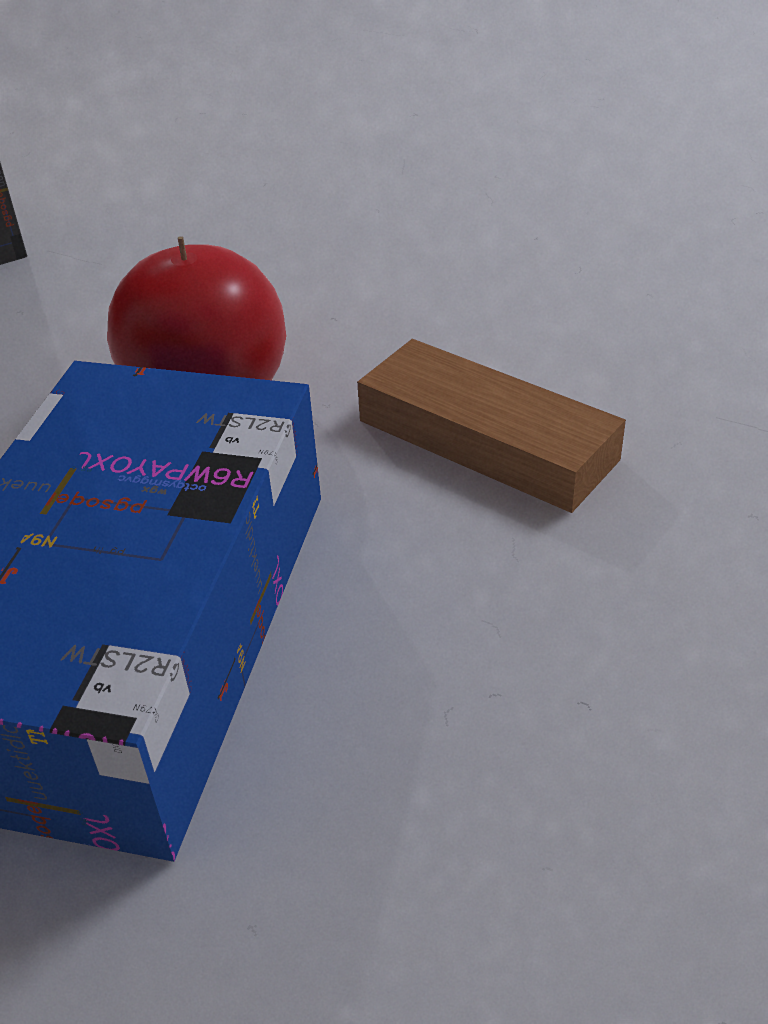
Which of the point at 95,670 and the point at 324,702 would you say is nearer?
the point at 95,670

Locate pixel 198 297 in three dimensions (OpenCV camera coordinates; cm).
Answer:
(-7.9, -9.1, 47.0)

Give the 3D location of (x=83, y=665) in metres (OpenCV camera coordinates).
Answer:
(-0.089, 0.046, 0.330)

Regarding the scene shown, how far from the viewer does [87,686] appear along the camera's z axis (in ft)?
1.062

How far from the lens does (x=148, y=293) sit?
0.473 meters

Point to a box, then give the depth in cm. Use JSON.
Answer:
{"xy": [140, 591], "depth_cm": 35.2}

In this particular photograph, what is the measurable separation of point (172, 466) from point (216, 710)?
0.293 feet

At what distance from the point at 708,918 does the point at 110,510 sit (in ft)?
0.759

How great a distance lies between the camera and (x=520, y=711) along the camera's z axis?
38.6 cm

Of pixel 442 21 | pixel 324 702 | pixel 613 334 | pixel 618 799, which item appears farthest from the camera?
pixel 442 21

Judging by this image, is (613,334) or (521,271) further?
(521,271)

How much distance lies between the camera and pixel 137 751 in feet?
1.014

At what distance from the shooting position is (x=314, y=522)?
0.463 metres

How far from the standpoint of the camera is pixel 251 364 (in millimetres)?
484

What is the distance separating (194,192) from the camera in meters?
0.695

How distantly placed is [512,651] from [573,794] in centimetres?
6.3

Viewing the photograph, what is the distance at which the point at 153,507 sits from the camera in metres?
0.381

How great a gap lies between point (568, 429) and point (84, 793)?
24.5 cm
